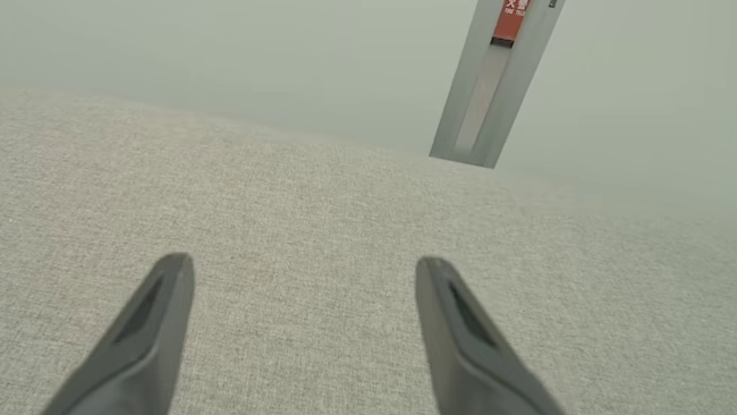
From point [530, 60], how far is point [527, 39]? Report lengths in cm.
around 2.9 cm
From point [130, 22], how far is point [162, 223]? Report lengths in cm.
around 50.1 cm
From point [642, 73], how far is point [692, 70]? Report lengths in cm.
around 6.3 cm
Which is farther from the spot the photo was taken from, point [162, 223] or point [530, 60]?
point [530, 60]
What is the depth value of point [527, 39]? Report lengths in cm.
around 73.8 cm
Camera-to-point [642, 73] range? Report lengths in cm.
around 76.6 cm
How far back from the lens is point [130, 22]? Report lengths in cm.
around 69.0 cm
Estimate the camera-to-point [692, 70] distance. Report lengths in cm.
around 77.0 cm
